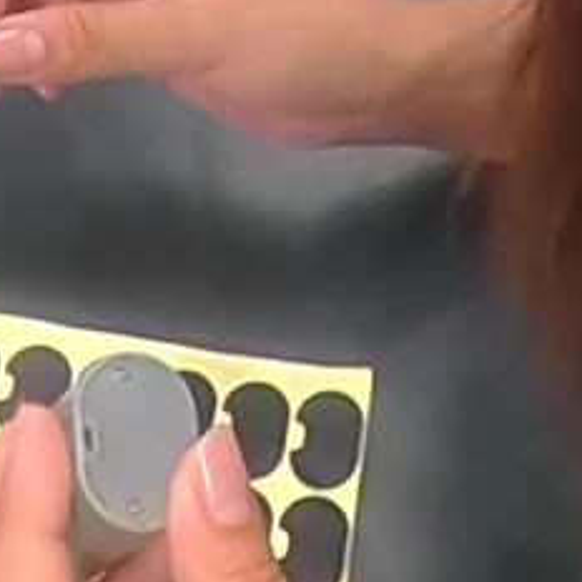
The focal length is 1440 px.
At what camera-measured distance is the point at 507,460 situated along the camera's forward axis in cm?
42.8

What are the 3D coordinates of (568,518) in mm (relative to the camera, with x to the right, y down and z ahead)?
(80, 65, 418)

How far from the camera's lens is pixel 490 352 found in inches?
17.10

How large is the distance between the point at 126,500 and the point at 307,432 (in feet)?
0.56

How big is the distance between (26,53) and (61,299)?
10.1 centimetres

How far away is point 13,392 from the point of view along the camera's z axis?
428 millimetres

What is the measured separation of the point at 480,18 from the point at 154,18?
9.3 cm

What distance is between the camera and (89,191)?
1.510 feet

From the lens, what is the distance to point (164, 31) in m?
0.36

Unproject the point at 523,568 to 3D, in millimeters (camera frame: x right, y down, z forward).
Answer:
(67, 80, 422)

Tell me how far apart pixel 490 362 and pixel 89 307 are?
122 millimetres

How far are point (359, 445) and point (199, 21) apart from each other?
0.14 meters

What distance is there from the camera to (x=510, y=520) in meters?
0.43

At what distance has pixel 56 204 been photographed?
456 millimetres

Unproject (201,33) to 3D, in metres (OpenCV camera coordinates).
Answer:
(-0.022, -0.064, 0.359)

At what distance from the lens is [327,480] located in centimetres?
41.9

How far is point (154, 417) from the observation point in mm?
264
